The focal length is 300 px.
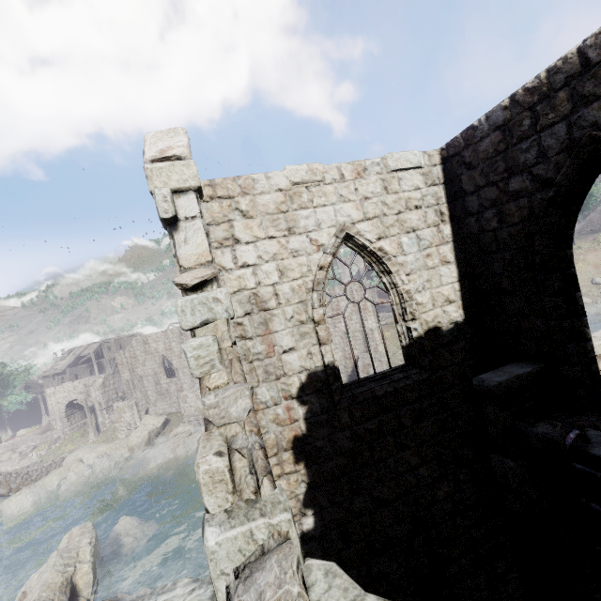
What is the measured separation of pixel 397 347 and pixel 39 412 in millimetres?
64037

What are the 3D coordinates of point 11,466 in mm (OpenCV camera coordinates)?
(-32852, 18857, 34188)

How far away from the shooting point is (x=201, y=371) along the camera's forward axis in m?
2.95

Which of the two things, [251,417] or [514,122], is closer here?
[251,417]

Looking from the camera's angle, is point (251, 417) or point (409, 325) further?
point (409, 325)

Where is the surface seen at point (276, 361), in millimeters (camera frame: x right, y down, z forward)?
(-426, 1078, 5348)

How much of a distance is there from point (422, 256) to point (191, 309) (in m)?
4.86

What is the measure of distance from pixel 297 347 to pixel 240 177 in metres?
3.21

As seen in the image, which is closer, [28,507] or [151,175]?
[151,175]

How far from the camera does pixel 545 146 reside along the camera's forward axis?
4.57 metres

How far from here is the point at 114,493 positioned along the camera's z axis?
24.8m

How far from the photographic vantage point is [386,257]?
597cm

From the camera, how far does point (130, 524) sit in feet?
59.5

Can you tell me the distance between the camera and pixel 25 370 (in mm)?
47562

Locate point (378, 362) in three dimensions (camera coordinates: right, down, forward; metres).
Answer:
(6.74, 5.37, 25.84)

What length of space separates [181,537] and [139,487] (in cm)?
869

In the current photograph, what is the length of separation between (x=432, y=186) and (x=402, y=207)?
0.90 metres

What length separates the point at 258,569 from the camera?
173 cm

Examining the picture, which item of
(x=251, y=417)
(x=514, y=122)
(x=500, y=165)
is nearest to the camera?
(x=251, y=417)

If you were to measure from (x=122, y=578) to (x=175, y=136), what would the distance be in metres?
21.5

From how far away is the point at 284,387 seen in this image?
536cm

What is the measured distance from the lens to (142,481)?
2522 cm

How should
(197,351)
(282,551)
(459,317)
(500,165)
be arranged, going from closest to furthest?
(282,551), (197,351), (500,165), (459,317)
